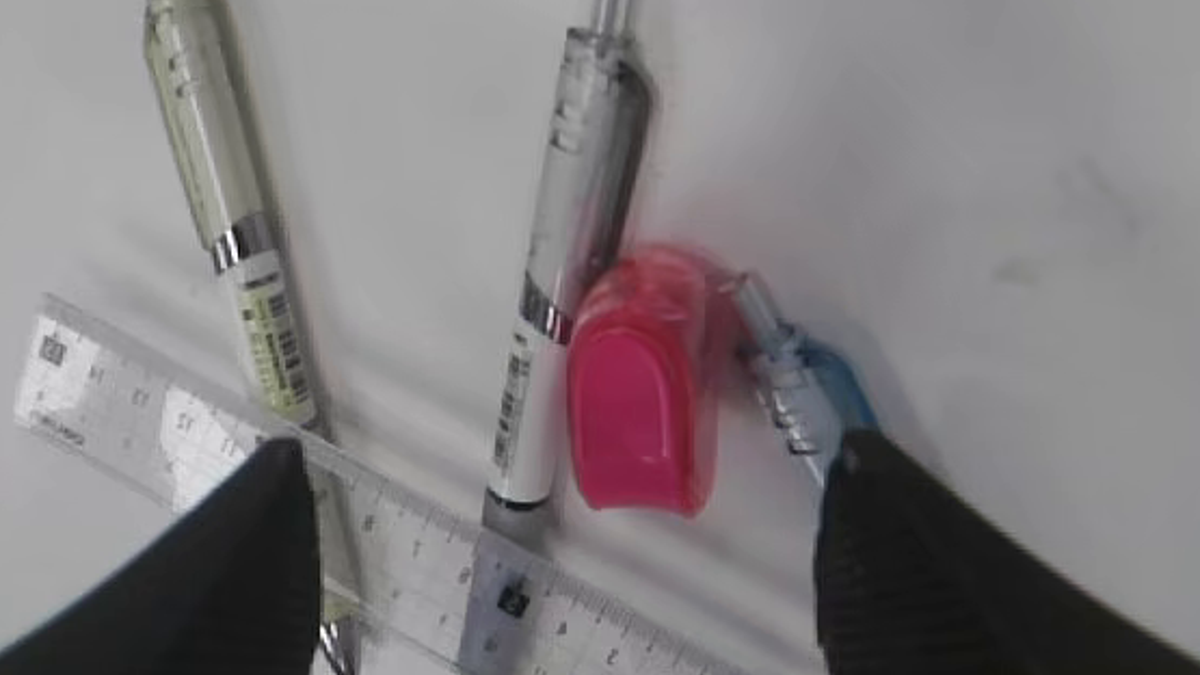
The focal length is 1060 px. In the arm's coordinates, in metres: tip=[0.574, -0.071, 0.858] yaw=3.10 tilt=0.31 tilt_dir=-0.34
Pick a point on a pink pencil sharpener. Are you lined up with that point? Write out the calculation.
Pink pencil sharpener: at (645, 384)
Where the gripper would land: (623, 349)
Gap right in the image ≈ 0.004 m
Gap up in the image ≈ -0.005 m
Image right, in the arm's axes = (cos(yaw), sin(yaw)) = (cos(3.10), sin(3.10)) = (-0.999, 0.042)
Image up, in the arm's axes = (-sin(yaw), cos(yaw)) = (-0.042, -0.999)
Move = gap right * image right + gap up * image up = 0.004 * (-0.999, 0.042) + (-0.005) * (-0.042, -0.999) = (-0.004, 0.005) m
Goal = tip + move = (0.574, -0.071) + (-0.004, 0.005) = (0.570, -0.066) m
Distance to move = sqrt((-0.004)^2 + 0.005^2) = 0.006 m
Lined up (within 0.02 m)? 0.006 < 0.02, so yes
